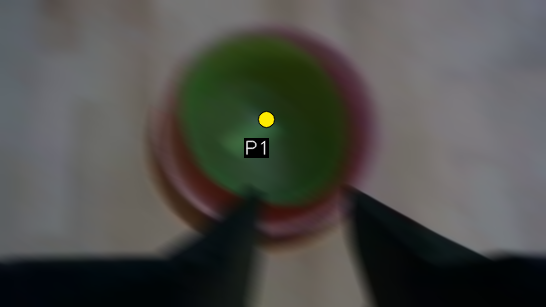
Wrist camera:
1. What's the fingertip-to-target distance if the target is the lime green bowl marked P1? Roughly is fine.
About 140 millimeters straight-line.
